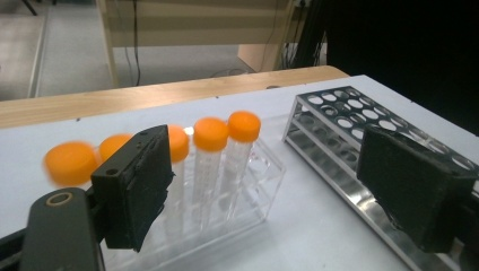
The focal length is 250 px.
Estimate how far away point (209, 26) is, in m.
1.50
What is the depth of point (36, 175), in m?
0.24
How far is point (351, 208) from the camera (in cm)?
26.7
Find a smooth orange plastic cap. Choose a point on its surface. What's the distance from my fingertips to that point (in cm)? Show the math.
Where the fingertips would meet: pixel (260, 151), depth ≈ 11.4 cm
Smooth orange plastic cap: pixel (243, 121), depth ≈ 15.5 cm
Ahead = object depth - fingertip depth = 15.5 - 11.4 = 4.1 cm
Right of the fingertips ≈ -0.7 cm
Down from the fingertips ≈ -1.6 cm
Distance = √(ahead² + right² + down²) = √(4.1² + (-0.7)² + (-1.6)²) = 4.5 cm
